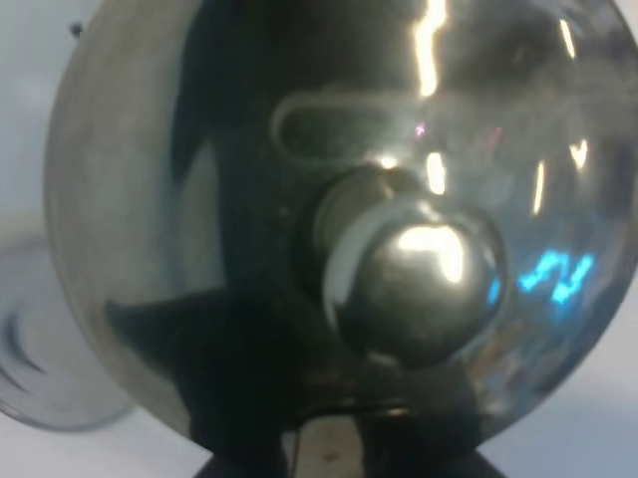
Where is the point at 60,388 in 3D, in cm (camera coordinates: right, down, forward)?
(-13.2, 7.3, 30.5)

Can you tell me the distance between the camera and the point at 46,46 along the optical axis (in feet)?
0.805

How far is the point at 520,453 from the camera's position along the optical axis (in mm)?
293

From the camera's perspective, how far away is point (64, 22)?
0.797 feet

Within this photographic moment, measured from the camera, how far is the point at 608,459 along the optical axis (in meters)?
0.287

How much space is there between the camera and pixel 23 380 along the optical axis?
0.306 m

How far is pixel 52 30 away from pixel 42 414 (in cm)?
19.0

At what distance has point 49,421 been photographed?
1.028 feet

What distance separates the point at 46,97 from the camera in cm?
25.3

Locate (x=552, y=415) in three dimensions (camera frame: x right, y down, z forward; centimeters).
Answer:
(10.6, 8.0, 28.3)

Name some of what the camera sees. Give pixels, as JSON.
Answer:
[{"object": "teapot", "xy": [329, 199]}]

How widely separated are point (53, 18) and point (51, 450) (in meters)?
0.216

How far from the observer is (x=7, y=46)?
0.248 m
